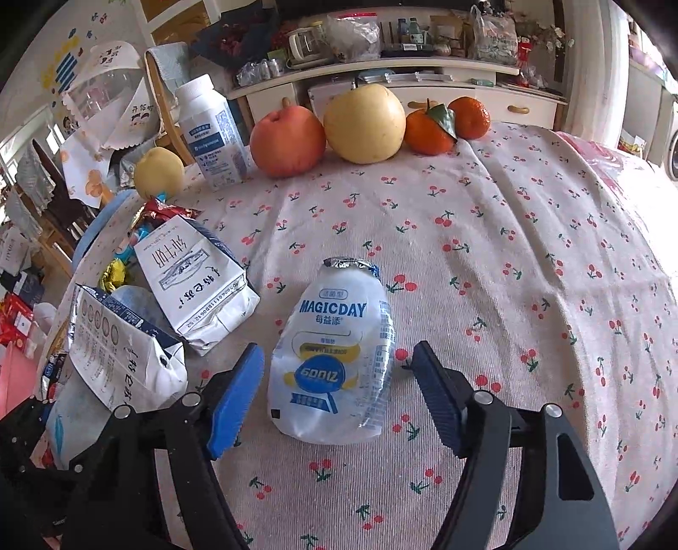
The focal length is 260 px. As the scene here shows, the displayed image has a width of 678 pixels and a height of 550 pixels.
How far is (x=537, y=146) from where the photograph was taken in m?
0.22

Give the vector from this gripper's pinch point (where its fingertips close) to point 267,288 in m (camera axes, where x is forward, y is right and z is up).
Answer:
(0.037, -0.049, 0.031)

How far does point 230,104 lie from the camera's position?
1.04 meters

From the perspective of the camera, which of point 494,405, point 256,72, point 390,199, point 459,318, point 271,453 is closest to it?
point 494,405

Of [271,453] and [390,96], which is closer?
[271,453]

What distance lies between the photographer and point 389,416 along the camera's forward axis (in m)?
0.11

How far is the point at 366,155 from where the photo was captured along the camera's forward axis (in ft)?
0.73

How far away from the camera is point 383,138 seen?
20.5cm

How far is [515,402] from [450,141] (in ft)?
0.75

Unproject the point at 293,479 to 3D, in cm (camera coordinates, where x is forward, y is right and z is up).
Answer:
(9.5, -2.2, -9.4)

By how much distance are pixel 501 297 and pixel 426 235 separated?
65 millimetres

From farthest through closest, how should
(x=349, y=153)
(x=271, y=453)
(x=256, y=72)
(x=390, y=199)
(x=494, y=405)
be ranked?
(x=256, y=72)
(x=349, y=153)
(x=390, y=199)
(x=271, y=453)
(x=494, y=405)

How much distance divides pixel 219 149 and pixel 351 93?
14.6 centimetres

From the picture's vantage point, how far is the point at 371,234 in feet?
0.58

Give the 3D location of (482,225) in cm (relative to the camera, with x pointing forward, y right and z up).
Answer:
(16.4, 10.1, 3.9)

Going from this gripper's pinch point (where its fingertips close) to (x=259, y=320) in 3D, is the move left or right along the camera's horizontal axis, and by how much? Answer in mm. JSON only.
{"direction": "left", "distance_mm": 50}

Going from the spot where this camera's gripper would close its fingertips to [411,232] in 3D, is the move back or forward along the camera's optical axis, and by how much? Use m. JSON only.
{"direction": "forward", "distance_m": 0.042}

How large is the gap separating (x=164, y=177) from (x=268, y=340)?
28.3 centimetres

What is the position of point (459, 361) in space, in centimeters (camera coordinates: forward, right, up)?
(11.6, 5.8, -4.0)

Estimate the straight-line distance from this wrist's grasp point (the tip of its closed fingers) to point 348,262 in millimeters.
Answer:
47

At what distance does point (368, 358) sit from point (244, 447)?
80 millimetres

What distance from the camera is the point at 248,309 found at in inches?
5.85

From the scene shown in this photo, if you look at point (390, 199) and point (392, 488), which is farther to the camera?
point (390, 199)

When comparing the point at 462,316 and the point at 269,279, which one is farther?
the point at 269,279

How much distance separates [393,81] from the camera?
93.1 centimetres

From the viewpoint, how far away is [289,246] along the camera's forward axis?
0.609 ft

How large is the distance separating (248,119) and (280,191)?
3.997ft
